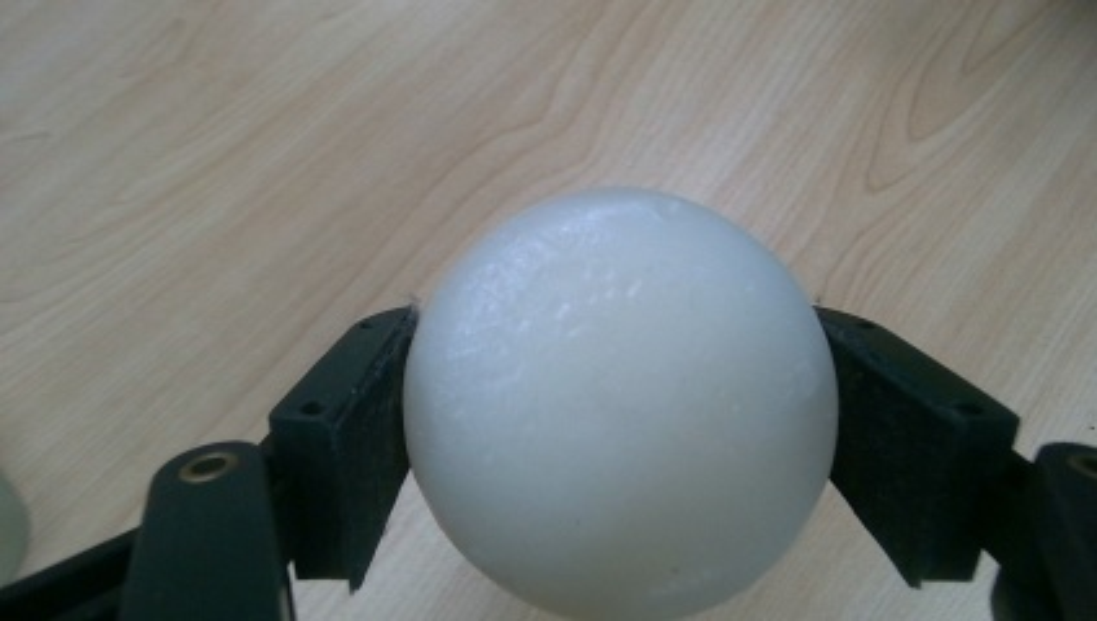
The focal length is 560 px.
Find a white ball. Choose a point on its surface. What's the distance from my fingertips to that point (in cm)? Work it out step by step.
Where the fingertips would meet: pixel (596, 348), depth ≈ 11.4 cm
White ball: pixel (622, 394), depth ≈ 7.3 cm
Ahead = object depth - fingertip depth = 7.3 - 11.4 = -4.1 cm
Right of the fingertips ≈ 0.0 cm
Down from the fingertips ≈ 0.3 cm
Total distance = √(ahead² + right² + down²) = √((-4.1)² + 0.0² + 0.3²) = 4.1 cm
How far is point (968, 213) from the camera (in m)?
0.201
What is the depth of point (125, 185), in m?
0.227
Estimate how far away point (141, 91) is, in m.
0.240
